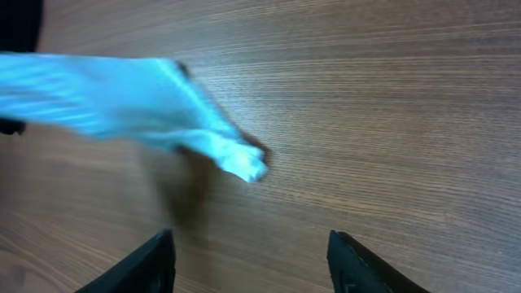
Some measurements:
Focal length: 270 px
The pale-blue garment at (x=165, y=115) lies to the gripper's left.
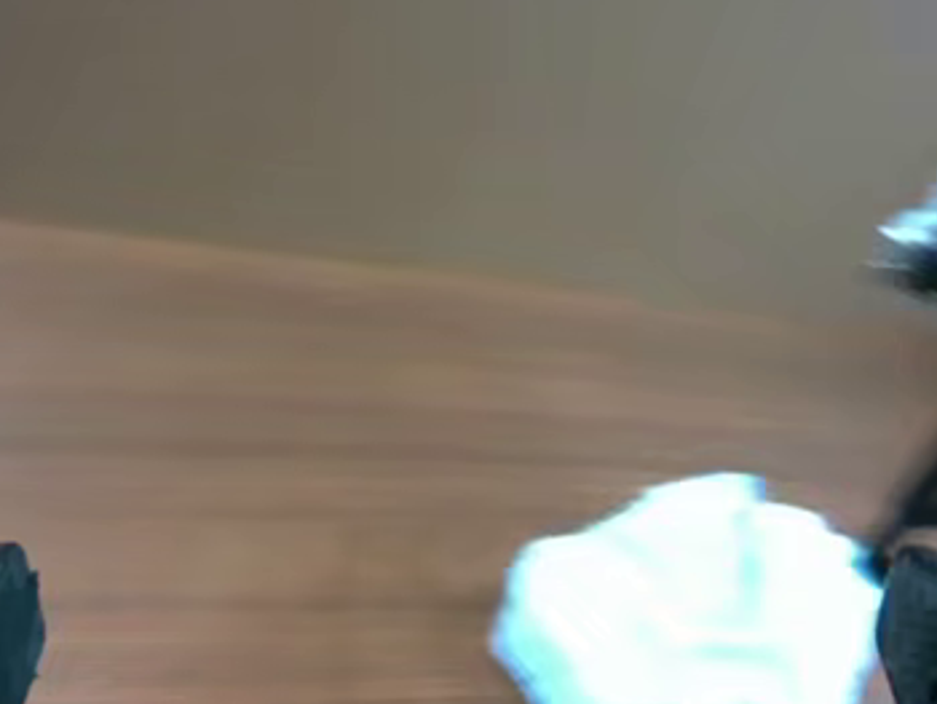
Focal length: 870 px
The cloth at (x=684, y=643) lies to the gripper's right.
